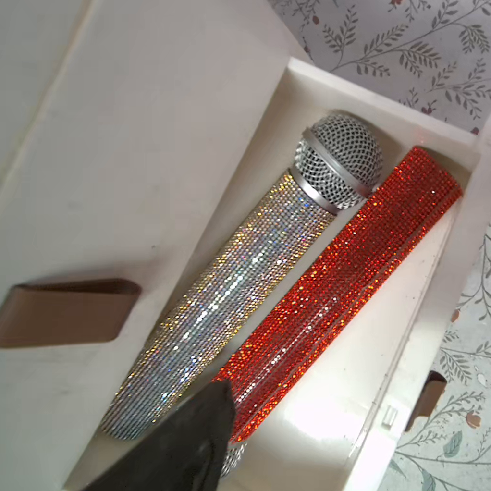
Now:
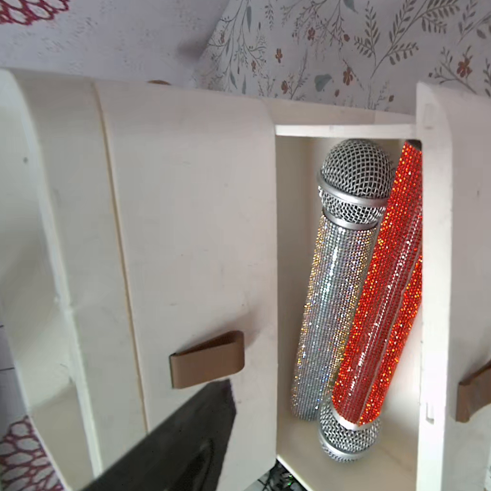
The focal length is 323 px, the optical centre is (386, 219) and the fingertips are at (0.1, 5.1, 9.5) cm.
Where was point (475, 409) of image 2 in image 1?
[413, 421]
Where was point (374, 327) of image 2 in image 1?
[314, 319]
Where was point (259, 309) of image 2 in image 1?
[166, 261]
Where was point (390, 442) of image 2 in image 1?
[245, 471]
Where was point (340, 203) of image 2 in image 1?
[327, 171]
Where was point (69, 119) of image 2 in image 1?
out of view
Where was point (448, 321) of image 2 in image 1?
[438, 325]
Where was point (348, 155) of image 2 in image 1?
[345, 128]
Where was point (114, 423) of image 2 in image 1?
out of view
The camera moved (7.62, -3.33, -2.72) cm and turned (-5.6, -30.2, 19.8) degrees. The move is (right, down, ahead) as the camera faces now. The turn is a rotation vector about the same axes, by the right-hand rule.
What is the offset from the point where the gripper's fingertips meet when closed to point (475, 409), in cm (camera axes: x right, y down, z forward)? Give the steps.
Same point in image 1: (413, 421)
Lens distortion: small
Without the rotation = (413, 421) rotated by (5.6, 30.2, -19.8) degrees = (685, 369)
Parallax in x = 685 - 475 = 210 px
Pixels from centre = 685 - 386 = 299 px
Depth = (focal length * move right - pixels from centre * move ahead) / parallax = (323 * 7.62 - 299 * (-2.72)) / 210 = (2461.26 - (-813.28)) / 210 = 3274.54 / 210 = 15.6 cm
Right of the camera: about 4.3 cm
Down from the camera: about 8.6 cm
Offset = (right, down, depth) - fingertips = (4.3, 8.6, 15.6) - (0.1, 5.1, 9.5) = (4.2, 3.5, 6.1) cm
Would the fingertips close on that exact spot? no
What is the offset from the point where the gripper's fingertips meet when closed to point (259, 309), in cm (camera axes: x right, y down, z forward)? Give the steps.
Same point in image 1: (166, 261)
Lens distortion: small
Without the rotation = (166, 261) rotated by (5.6, 30.2, -19.8) degrees = (378, 258)
Parallax in x = 378 - 259 = 119 px
Pixels from centre = 378 - 386 = -8 px
Depth = (focal length * move right - pixels from centre * move ahead) / parallax = (323 * 7.62 - (-8) * (-2.72)) / 119 = (2461.26 - 21.76) / 119 = 2439.5 / 119 = 20.5 cm
Right of the camera: about -8.1 cm
Down from the camera: about 5.3 cm
Offset = (right, down, depth) - fingertips = (-8.1, 5.3, 20.5) - (0.1, 5.1, 9.5) = (-8.2, 0.2, 11.0) cm
Would the fingertips close on that exact spot? no
